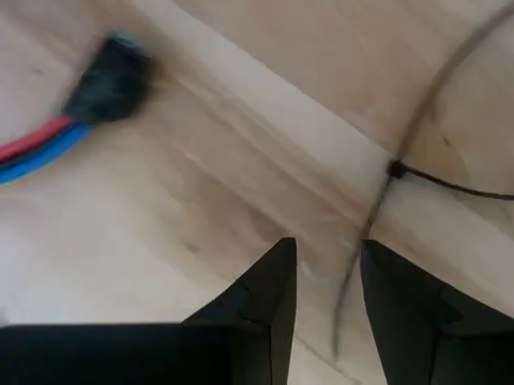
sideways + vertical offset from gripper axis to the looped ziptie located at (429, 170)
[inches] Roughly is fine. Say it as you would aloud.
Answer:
right by one inch; up by one inch
